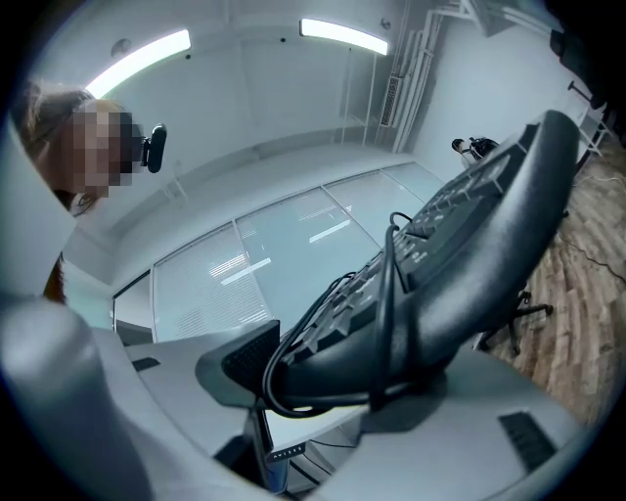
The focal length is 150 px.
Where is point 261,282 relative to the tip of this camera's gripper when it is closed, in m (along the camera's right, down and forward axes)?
(-0.181, 0.054, 0.371)

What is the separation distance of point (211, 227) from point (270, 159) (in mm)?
546

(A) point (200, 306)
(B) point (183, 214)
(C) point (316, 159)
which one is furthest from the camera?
(C) point (316, 159)

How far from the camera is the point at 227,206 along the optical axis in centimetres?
61.4

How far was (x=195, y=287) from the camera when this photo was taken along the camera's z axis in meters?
0.444

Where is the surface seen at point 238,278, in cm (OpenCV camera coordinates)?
(-27.7, 9.7, 47.7)

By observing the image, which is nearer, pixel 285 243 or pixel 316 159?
pixel 285 243

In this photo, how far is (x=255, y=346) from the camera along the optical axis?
0.088 m

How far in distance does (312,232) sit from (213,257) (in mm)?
403

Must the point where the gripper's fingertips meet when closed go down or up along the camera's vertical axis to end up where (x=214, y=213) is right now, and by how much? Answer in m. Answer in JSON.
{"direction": "up", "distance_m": 0.225}

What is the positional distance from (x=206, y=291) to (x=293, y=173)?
27.39 inches

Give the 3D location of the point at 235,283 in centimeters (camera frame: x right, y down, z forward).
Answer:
(-28.4, 11.3, 46.8)

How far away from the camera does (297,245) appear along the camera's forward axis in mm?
551

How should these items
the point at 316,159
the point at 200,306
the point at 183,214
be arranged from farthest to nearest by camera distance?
1. the point at 316,159
2. the point at 183,214
3. the point at 200,306

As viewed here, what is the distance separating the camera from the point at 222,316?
0.409 meters

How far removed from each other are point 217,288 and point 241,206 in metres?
0.372

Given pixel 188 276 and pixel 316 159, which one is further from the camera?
pixel 316 159

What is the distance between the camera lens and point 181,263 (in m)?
0.475

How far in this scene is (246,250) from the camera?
523mm

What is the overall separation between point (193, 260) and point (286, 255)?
15.17 inches

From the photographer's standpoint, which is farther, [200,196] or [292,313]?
[200,196]

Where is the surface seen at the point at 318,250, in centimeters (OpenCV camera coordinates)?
(0.5, -0.3, 54.3)

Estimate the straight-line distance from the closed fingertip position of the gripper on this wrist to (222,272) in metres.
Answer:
0.504

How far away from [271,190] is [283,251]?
350 mm

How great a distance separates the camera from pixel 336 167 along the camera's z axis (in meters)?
0.804

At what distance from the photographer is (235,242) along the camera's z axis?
0.539m
